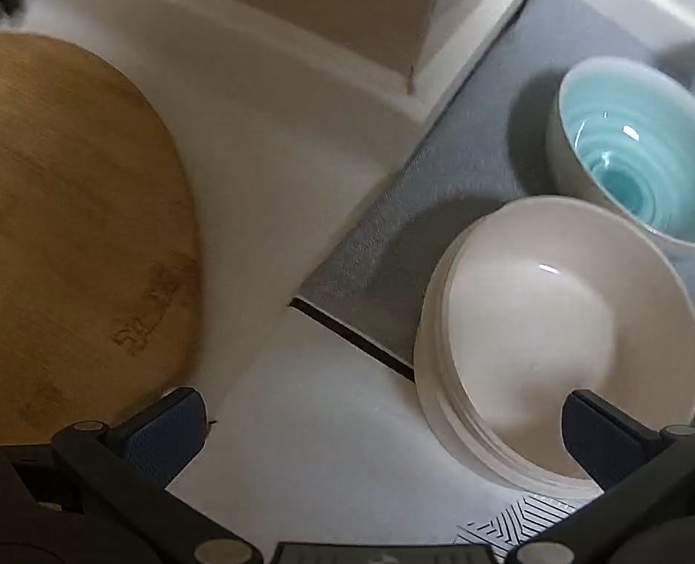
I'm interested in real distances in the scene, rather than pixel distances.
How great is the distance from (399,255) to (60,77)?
0.695ft

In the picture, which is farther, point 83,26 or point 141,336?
point 83,26

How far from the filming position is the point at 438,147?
10.68 inches

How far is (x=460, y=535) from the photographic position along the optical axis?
20.1 cm

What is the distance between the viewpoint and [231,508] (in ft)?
0.639

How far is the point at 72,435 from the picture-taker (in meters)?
0.088

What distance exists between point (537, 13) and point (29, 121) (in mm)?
317

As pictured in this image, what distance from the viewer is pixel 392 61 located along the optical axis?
210 millimetres

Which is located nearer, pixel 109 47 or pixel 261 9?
pixel 261 9

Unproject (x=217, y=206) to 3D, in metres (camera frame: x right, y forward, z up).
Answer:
(-0.062, 0.250, 0.035)

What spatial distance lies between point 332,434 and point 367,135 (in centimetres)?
13.2

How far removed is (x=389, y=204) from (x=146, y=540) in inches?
8.29

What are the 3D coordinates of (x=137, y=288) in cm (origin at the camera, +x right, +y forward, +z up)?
(-9.0, 22.0, -0.4)

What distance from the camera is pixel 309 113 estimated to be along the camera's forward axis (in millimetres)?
247

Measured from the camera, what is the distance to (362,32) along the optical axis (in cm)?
20.4

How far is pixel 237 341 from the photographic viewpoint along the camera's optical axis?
228 mm

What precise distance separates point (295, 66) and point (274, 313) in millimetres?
109

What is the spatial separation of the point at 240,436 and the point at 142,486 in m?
0.135

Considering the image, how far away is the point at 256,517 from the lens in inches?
7.61

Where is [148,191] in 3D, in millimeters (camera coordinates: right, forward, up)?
(-93, 240, 41)
